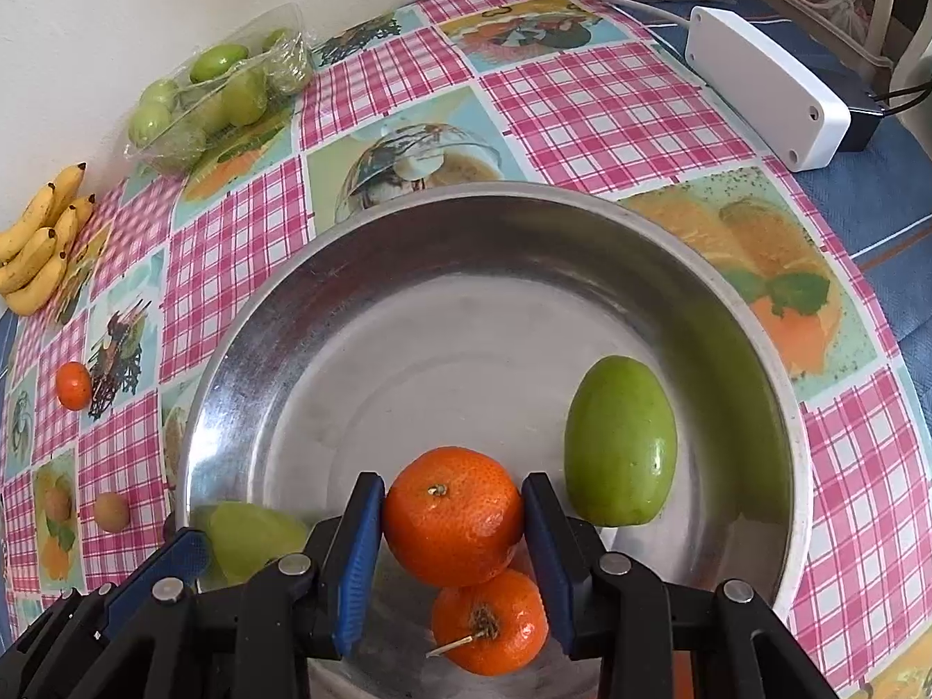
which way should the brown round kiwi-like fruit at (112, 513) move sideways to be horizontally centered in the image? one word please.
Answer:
right
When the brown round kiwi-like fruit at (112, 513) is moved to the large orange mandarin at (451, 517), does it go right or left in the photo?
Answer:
right
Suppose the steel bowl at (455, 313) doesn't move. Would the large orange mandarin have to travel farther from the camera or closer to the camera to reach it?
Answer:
farther
